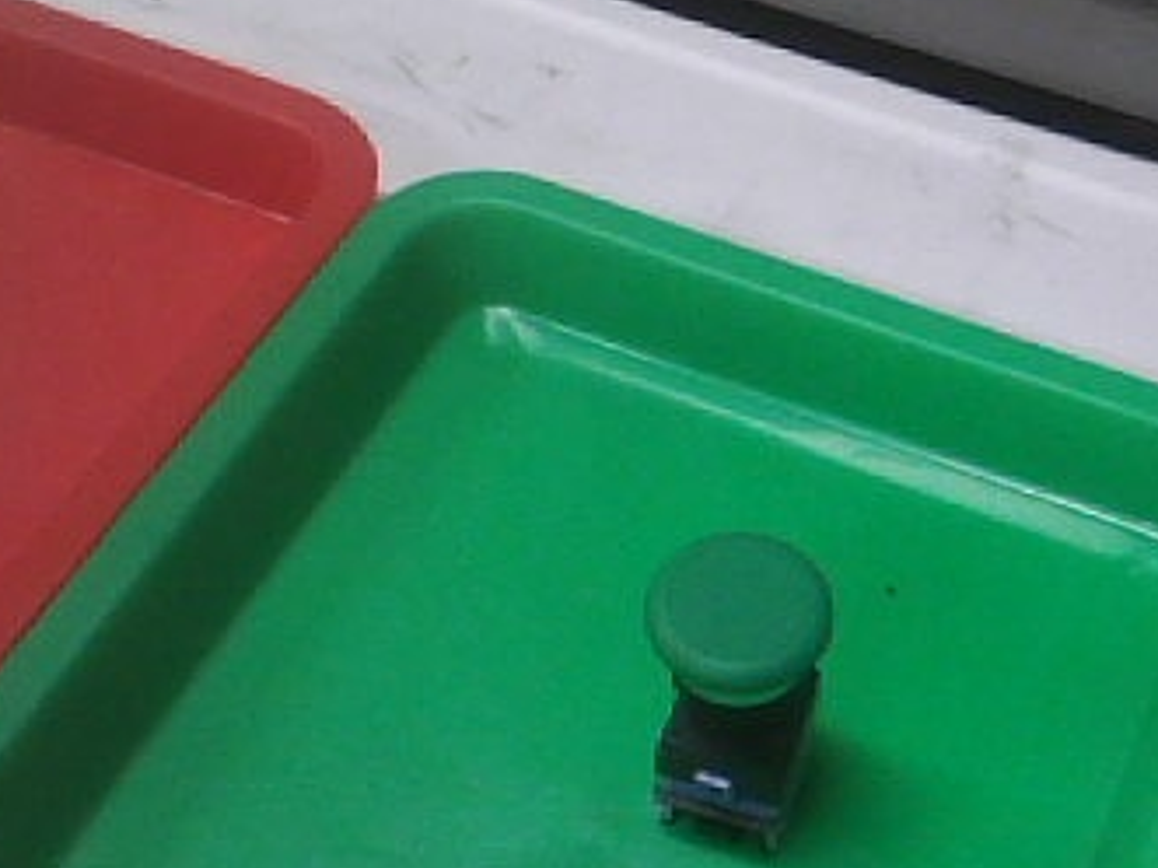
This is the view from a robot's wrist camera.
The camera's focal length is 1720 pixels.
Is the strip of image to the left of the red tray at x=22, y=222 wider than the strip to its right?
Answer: no
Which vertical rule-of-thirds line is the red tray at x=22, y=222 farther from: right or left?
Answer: right
